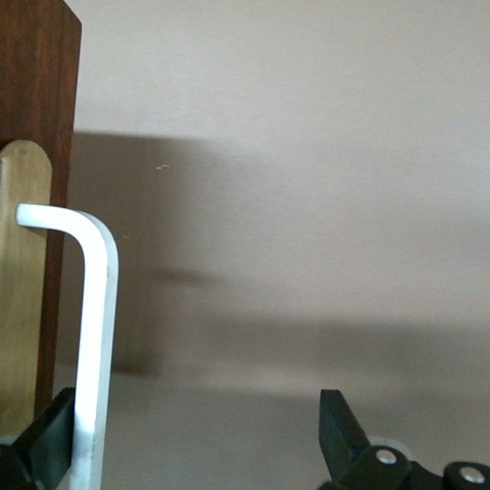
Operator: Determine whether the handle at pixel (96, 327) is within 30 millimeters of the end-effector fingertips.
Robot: no
